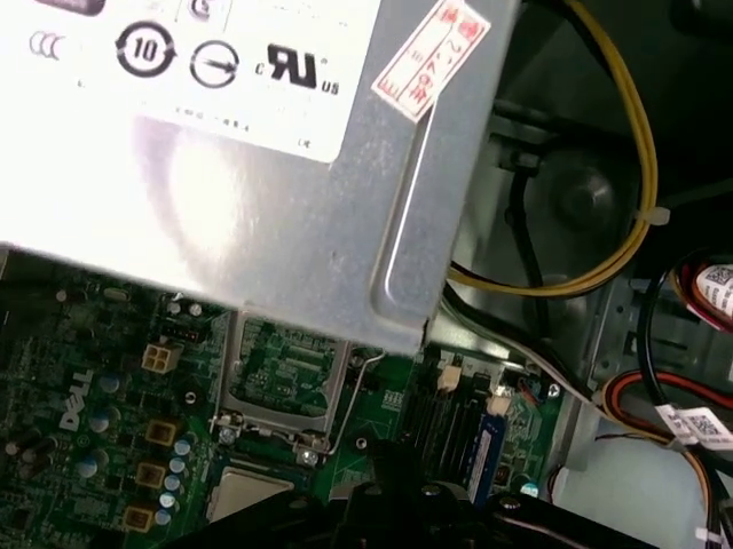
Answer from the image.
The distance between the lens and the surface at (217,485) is 7.4 inches.
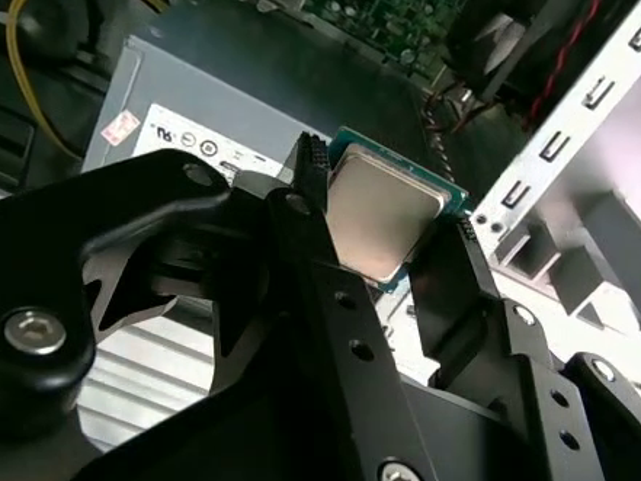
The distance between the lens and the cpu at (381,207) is 5.8 inches.
